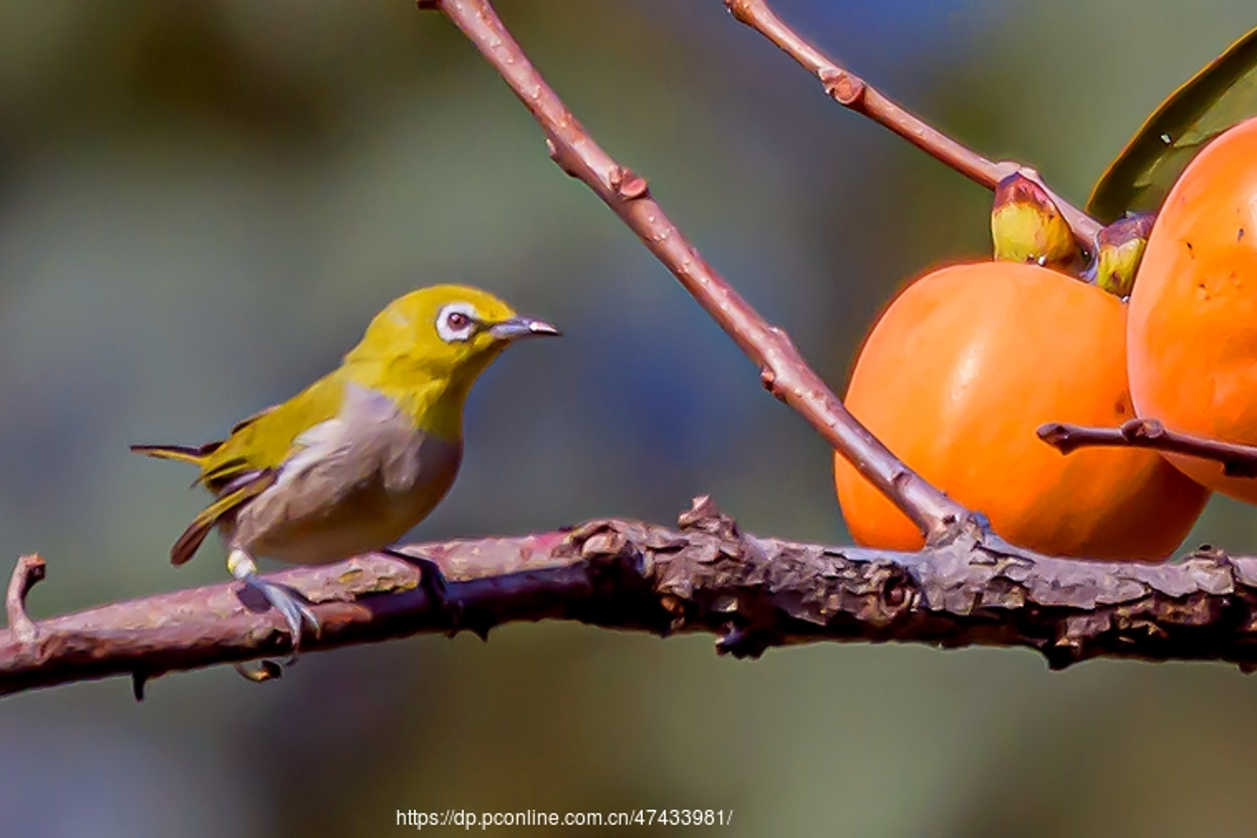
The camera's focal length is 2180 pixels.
Side to side, the width of the orange persimmon at column 994, row 411 is about 66 millimetres.
Seen from the camera, the bird at column 353, row 447 lies at a depth of 523 millimetres.
The orange persimmon at column 994, row 411 is at a depth of 384 millimetres.
